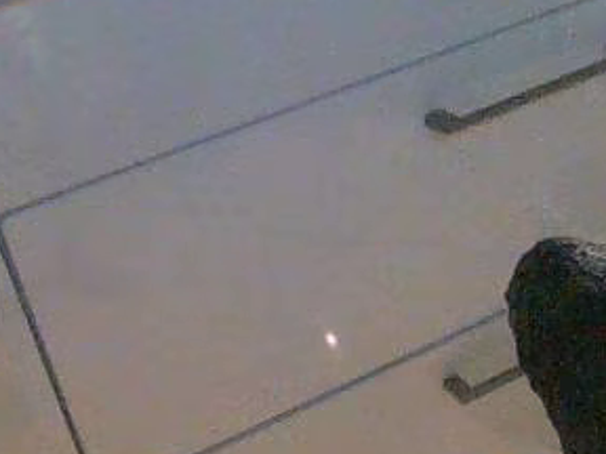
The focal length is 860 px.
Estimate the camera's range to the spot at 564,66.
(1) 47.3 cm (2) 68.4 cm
(2)

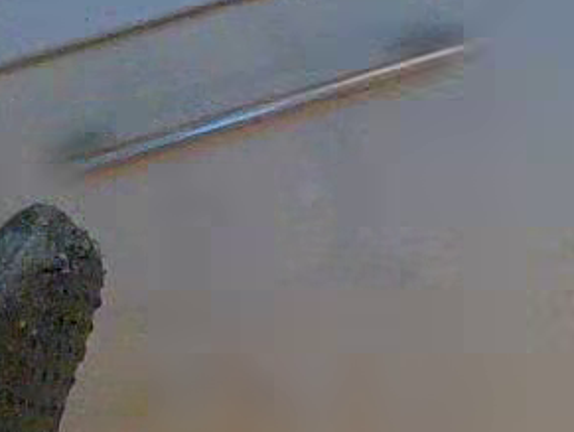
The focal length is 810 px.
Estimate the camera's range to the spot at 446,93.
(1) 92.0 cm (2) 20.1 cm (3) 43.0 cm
(3)

